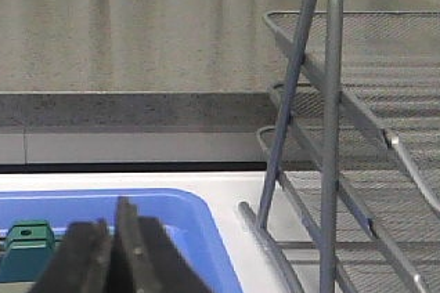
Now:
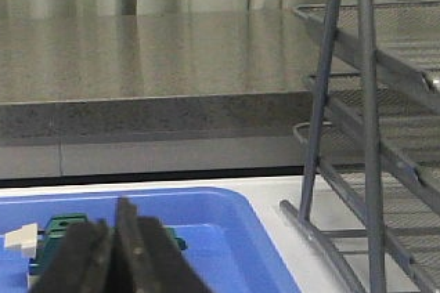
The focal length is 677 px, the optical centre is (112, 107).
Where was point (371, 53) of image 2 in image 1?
[335, 95]
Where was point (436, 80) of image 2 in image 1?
[395, 140]
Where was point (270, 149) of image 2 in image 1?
[233, 146]
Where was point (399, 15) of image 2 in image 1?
[367, 26]
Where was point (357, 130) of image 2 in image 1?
[317, 158]
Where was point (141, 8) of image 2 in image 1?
out of view
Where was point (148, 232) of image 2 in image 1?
on the gripper
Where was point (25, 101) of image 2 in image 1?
out of view
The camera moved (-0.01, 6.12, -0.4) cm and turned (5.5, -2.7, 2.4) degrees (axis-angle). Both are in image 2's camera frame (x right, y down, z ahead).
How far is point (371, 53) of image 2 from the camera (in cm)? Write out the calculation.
In image 1: (335, 95)
Lens distortion: small
Without the rotation = (335, 95) rotated by (-5.5, 2.7, -2.4) degrees = (372, 150)
Disparity in y = 150 - 53 = 97 px
Pixels from centre = 150 - 107 = 43 px
Depth = (focal length * move down - pixels from centre * move ahead) / disparity = (677 * 6.12 - 43 * (-0.4)) / 97 = (4143.24 - (-17.2)) / 97 = 4160.44 / 97 = 42.9 cm
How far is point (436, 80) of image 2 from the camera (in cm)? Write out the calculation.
In image 1: (395, 140)
Lens distortion: small
Without the rotation = (395, 140) rotated by (-5.5, 2.7, -2.4) degrees = (438, 194)
Disparity in y = 194 - 80 = 114 px
Pixels from centre = 194 - 107 = 87 px
Depth = (focal length * move down - pixels from centre * move ahead) / disparity = (677 * 6.12 - 87 * (-0.4)) / 114 = (4143.24 - (-34.8)) / 114 = 4178.04 / 114 = 36.6 cm
